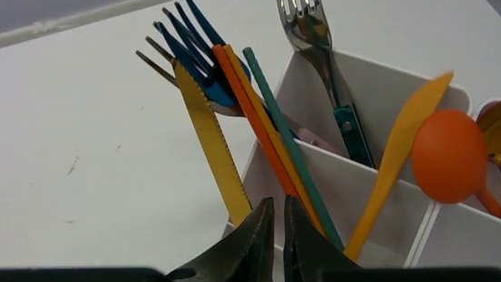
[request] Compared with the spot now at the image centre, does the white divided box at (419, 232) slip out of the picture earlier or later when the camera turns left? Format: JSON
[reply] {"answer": "earlier"}
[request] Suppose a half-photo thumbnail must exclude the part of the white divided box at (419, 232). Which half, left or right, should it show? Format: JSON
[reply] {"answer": "left"}
